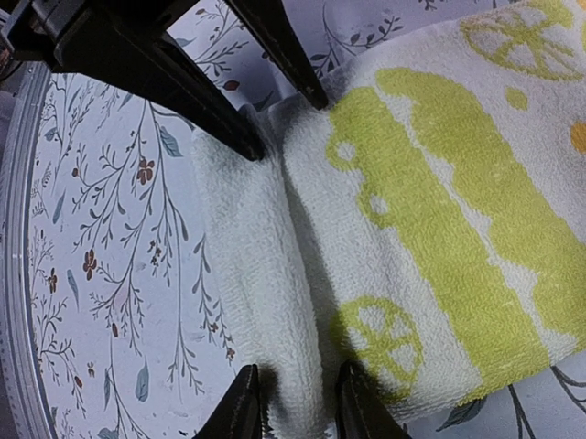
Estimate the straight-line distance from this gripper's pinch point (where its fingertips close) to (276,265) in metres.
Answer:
0.038

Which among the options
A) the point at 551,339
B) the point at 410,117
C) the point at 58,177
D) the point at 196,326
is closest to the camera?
the point at 551,339

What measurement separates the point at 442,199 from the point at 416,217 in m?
0.010

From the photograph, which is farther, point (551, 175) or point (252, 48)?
point (252, 48)

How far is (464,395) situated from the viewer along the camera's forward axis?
7.0 centimetres

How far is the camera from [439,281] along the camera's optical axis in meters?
0.084

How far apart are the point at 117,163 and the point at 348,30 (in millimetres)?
153

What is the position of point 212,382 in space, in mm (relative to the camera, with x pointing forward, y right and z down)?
(120, -36, 72)

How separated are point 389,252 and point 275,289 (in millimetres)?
37

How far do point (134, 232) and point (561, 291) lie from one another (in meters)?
0.186

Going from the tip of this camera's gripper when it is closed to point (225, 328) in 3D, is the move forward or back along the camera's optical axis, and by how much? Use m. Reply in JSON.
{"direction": "forward", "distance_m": 0.029}

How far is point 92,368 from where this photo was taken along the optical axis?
0.507ft

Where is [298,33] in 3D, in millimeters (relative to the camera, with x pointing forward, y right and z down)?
(136, 2, -91)

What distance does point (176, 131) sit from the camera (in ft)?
0.508

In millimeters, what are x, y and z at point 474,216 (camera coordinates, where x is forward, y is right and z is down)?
(83, 54, 0)

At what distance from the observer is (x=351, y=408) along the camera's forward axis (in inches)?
2.75

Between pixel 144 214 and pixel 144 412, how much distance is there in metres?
0.109

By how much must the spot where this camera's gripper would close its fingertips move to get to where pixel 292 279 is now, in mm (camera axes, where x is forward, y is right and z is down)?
(1, -2, -33)

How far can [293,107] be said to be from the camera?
0.116 metres

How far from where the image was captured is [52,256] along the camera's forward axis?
0.192 metres

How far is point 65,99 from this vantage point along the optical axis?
236 millimetres

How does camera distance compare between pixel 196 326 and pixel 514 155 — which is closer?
pixel 514 155

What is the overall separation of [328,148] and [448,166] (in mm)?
41

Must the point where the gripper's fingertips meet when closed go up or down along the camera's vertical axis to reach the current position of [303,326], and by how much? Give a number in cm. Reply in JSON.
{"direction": "up", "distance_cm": 2.0}

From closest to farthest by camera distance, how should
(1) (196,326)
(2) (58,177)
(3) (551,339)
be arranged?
(3) (551,339), (1) (196,326), (2) (58,177)

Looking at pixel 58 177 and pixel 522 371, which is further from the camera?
pixel 58 177

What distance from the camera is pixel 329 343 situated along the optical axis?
0.300 feet
